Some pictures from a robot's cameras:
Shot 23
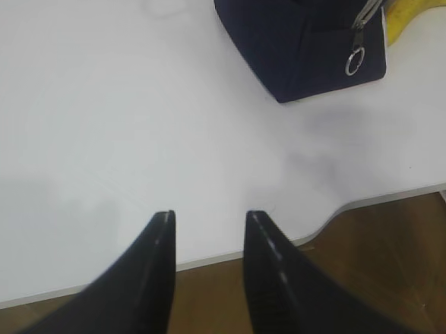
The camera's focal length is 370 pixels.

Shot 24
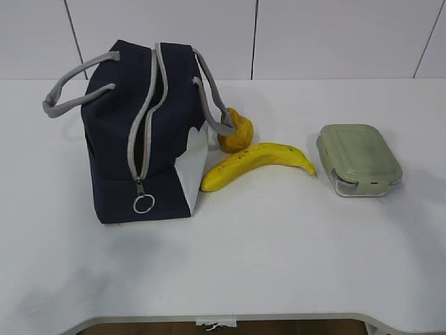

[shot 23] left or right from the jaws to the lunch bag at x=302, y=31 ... right
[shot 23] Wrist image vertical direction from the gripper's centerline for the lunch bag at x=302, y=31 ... up
